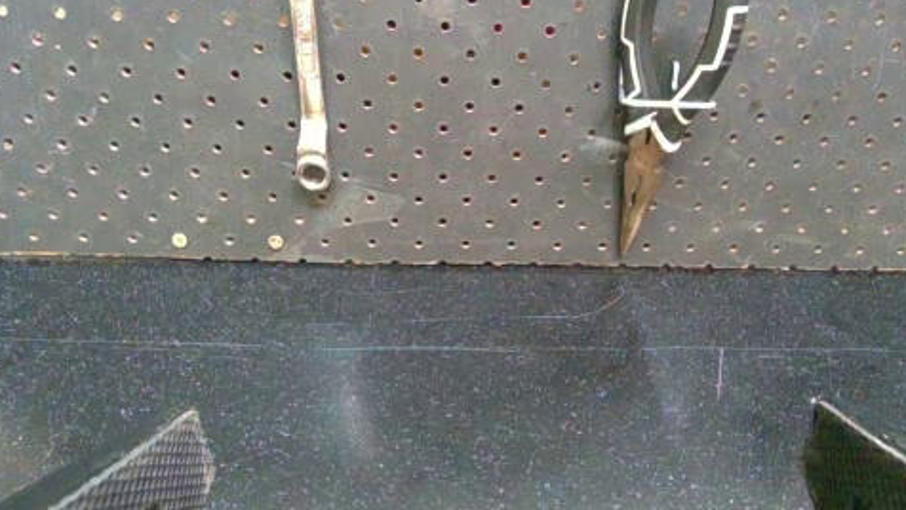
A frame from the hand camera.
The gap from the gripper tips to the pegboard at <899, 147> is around 33.9 centimetres.
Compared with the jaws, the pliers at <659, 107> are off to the right.
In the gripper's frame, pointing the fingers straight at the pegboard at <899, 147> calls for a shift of 20.9 centimetres to the right and 4.4 centimetres down.
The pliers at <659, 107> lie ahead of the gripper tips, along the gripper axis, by 21.0 centimetres.
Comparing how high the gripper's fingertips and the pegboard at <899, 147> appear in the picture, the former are lower.
